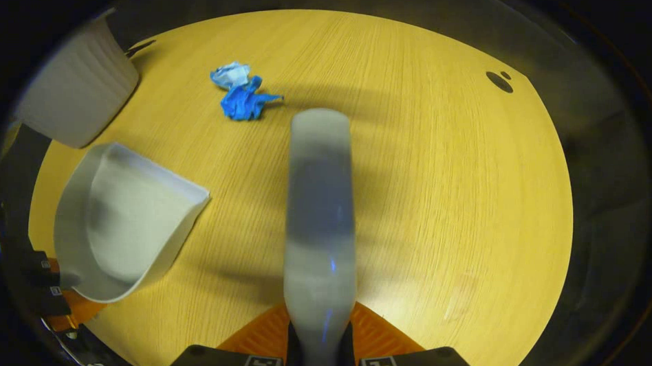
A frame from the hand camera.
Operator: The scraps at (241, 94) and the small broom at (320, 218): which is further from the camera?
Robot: Of the scraps at (241, 94) and the small broom at (320, 218), the more remote from the camera is the scraps.
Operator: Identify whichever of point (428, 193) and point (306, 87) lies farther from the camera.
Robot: Of point (428, 193) and point (306, 87), the one farther from the camera is point (306, 87).
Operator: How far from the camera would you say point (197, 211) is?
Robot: In camera coordinates, point (197, 211) has a depth of 0.173 m.
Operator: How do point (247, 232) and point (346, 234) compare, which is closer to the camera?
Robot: When point (247, 232) and point (346, 234) are compared by distance to the camera, the closer is point (346, 234).
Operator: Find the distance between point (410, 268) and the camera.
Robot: In camera coordinates, point (410, 268) has a depth of 0.169 m.
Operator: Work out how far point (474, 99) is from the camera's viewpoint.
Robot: Point (474, 99) sits 0.239 m from the camera.
